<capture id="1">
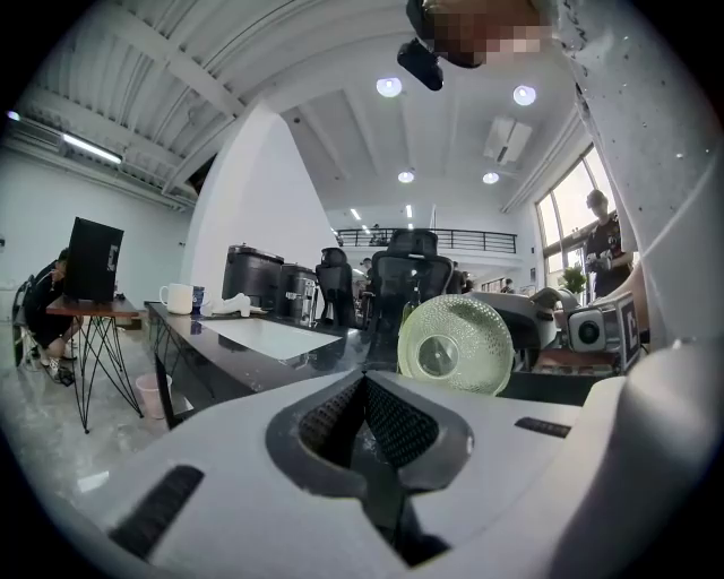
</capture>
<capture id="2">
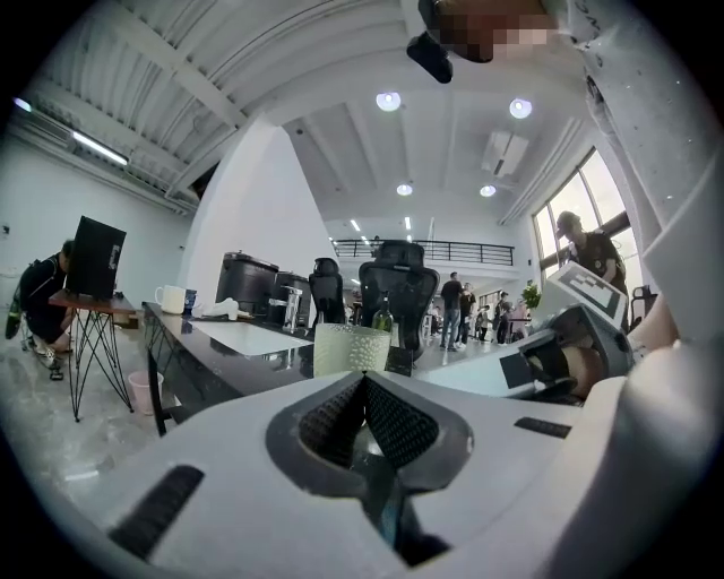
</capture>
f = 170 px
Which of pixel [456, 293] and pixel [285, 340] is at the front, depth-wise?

From the camera's viewpoint, the closer of pixel [456, 293] and pixel [285, 340] is pixel [285, 340].

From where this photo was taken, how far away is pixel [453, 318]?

Along the camera's viewing axis, pixel [453, 318] is 347.6 cm out.

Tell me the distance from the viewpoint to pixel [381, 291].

The estimated depth of pixel [381, 291] from the camera is 106.8 cm.

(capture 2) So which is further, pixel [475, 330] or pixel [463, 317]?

Of the two, pixel [475, 330] and pixel [463, 317], the farther is pixel [475, 330].

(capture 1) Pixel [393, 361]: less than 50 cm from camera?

Yes.

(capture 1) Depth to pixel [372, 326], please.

The depth at pixel [372, 326] is 113.5 cm.

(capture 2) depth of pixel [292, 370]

The camera is separated from pixel [292, 370] by 26.6 cm.

